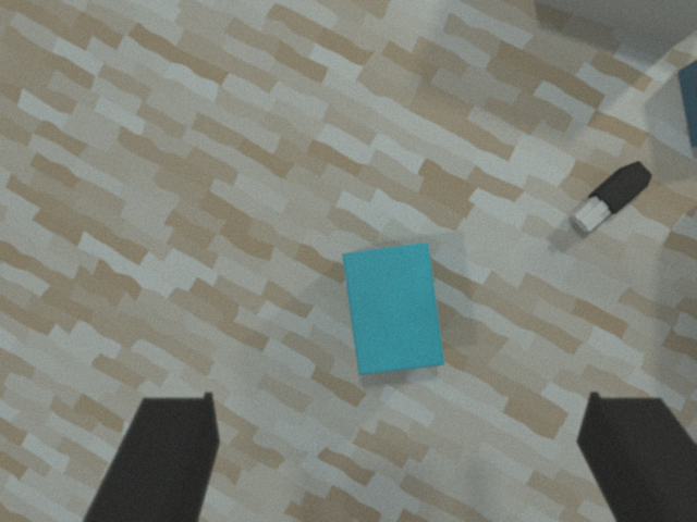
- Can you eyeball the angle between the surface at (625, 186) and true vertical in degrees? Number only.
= 90
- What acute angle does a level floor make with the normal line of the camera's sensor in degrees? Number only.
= 85
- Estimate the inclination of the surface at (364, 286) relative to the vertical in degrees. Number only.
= 90
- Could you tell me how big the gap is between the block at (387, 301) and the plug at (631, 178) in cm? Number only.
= 8.0
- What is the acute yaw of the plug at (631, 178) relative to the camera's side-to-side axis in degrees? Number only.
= 42
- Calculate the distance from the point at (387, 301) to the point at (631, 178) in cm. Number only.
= 14.2
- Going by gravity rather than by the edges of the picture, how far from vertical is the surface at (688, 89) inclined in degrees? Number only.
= 0
